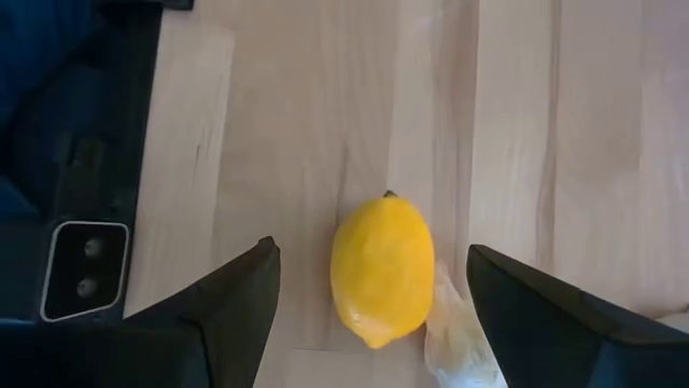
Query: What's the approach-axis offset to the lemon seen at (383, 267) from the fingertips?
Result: roughly 1.0 in
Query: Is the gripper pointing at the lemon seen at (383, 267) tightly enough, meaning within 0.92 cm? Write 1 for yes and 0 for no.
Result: 0
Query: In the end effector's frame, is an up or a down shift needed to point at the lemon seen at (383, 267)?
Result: down
